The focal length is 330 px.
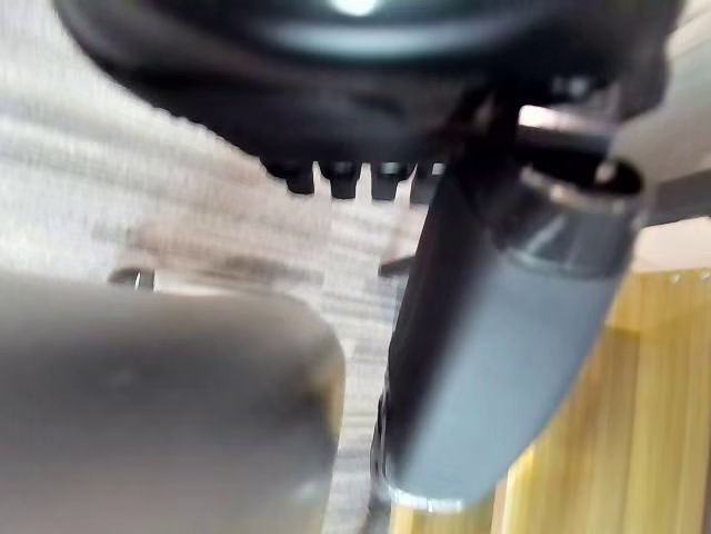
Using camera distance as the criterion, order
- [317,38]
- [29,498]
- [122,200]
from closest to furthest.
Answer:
1. [317,38]
2. [29,498]
3. [122,200]

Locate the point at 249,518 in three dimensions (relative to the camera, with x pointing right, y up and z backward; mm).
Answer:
(-31, -60, -85)

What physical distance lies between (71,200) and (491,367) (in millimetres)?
646

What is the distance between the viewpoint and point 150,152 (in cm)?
50.7

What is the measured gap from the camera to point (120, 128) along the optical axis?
0.488 meters

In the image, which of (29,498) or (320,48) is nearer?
(320,48)

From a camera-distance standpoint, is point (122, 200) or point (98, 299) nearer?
point (98, 299)

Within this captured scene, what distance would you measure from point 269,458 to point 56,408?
0.053 meters

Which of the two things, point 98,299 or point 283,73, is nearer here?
point 283,73

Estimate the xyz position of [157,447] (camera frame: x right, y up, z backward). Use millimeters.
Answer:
(-53, -41, -83)

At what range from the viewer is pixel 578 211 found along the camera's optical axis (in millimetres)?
37

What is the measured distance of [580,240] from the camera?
0.123ft

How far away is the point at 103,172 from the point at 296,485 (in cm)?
58.7

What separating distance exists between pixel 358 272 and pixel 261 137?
0.634m

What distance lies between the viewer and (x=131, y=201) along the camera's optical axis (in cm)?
51.0

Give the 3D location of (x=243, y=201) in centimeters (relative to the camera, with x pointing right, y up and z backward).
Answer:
(-21.4, 13.9, -56.7)

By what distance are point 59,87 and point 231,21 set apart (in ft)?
2.110

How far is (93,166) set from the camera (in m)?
0.487

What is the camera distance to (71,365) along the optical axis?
0.088 metres

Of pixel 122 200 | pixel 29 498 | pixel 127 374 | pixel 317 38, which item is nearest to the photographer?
pixel 317 38

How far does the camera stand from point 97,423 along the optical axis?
81 mm

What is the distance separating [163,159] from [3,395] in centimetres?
54.3

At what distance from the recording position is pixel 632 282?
1.110 ft
